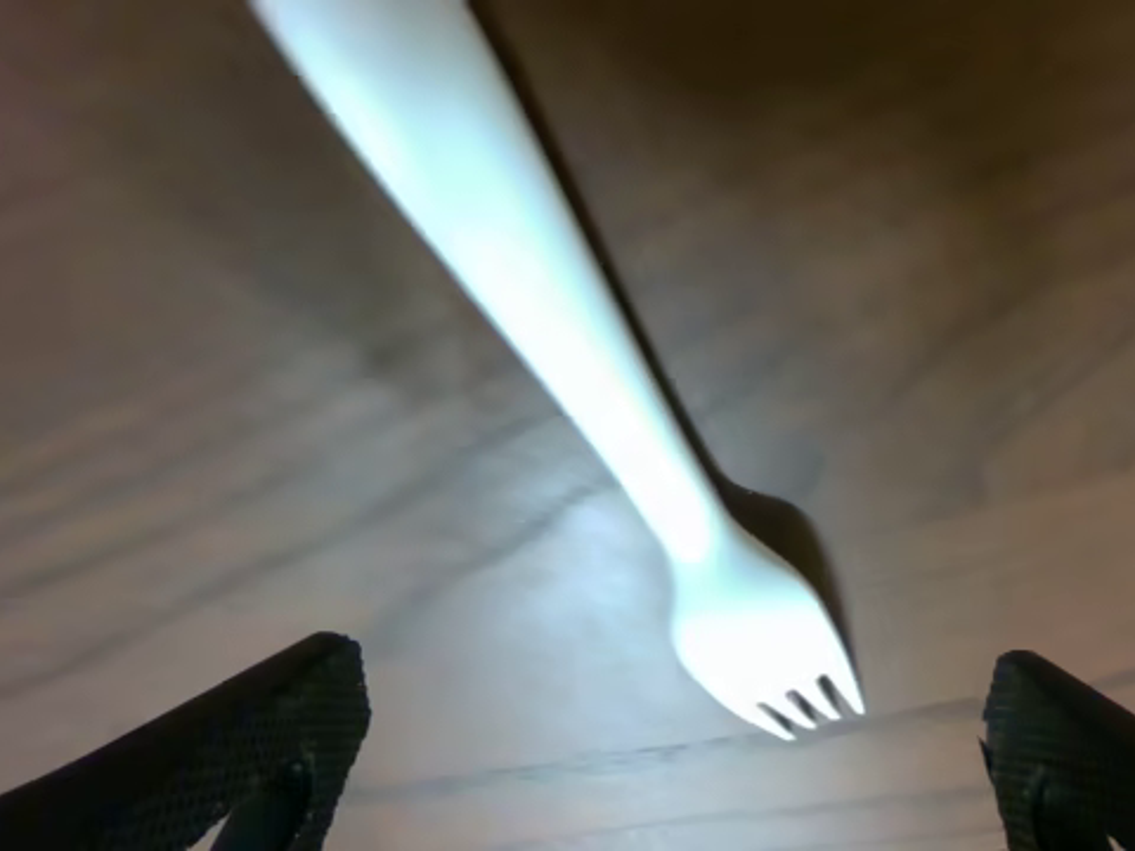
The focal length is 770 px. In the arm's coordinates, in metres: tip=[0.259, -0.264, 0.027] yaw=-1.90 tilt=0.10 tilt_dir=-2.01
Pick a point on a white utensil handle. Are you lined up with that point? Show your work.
White utensil handle: pixel (396, 62)
Going straight down, the gripper lands at: (646, 530)
Offset right in the image: about -0.030 m
Offset up in the image: about 0.072 m
Image right, in the arm's axes = (cos(yaw), sin(yaw)) = (cos(-1.90), sin(-1.90)) = (-0.323, -0.946)
Image up, in the arm's axes = (-sin(yaw), cos(yaw)) = (0.946, -0.323)
Move = offset right * image right + offset up * image up = -0.030 * (-0.323, -0.946) + 0.072 * (0.946, -0.323) = (0.078, 0.005) m
Target = tip + move = (0.259, -0.264) + (0.078, 0.005) = (0.337, -0.259) m
Length of the move = sqrt(0.078^2 + 0.005^2) = 0.078 m
Lined up (within 0.02 m)? 0.078 >= 0.02, so no
